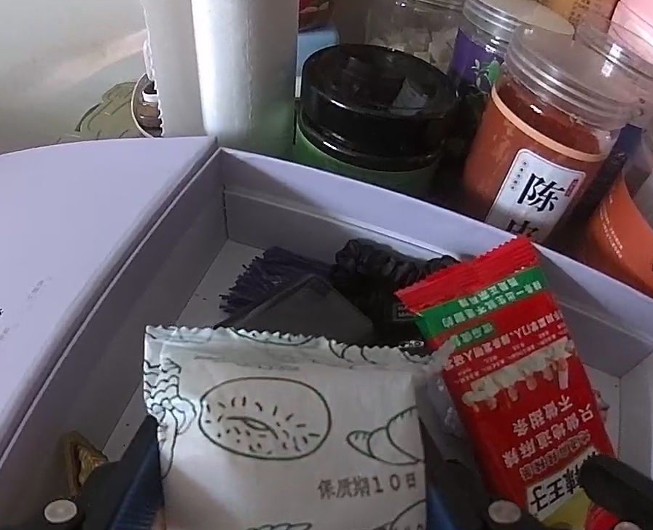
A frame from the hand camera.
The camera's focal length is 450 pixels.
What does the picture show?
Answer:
A gripper's view of an open white box holding a white packet, a red packet and some dark items, with several jars behind it.
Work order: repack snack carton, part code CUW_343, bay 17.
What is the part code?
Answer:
The part code is CUW_343.
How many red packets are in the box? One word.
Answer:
One
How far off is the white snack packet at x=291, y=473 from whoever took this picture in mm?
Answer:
Around 89 millimeters.
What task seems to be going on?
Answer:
Handling a packet at an open box
